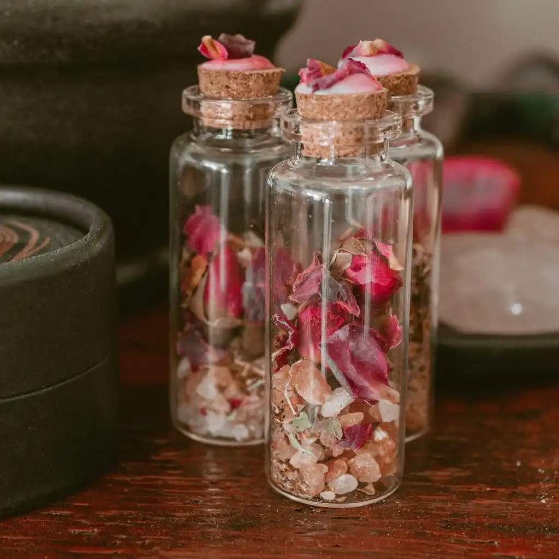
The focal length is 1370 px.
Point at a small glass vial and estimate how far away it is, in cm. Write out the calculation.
Pixel: (339, 311)
Endpoints: (333, 505), (342, 122)
Apparent size = √((342 − 333)² + (505 − 122)²) = 383 px
Actual size ≈ 5.8 cm
Distance = focal length × actual size / apparent size = 1370 × 5.8 / 383 = 20.7 cm
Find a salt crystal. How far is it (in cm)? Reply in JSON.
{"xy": [365, 468], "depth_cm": 20.9}
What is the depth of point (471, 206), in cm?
31.2
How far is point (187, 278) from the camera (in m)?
0.232
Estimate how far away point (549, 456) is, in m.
0.227
